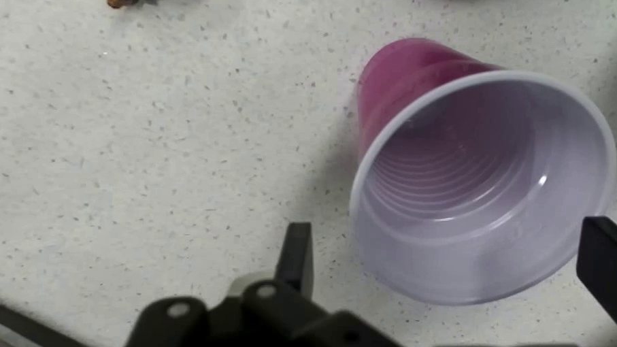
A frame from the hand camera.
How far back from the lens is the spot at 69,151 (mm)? The distance from the camera to the spot at 69,151 is 277 millimeters.
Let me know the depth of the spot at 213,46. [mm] The spot at 213,46 sits 254 millimeters from the camera.
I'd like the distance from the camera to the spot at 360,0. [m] In camera coordinates, the spot at 360,0 has a depth of 0.246 meters.
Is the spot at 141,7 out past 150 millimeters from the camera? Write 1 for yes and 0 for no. 1
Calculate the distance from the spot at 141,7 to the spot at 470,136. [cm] Taking depth into account, the spot at 141,7 and the spot at 470,136 are 17.1 centimeters apart.
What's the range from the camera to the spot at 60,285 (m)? The range from the camera to the spot at 60,285 is 0.318 meters.
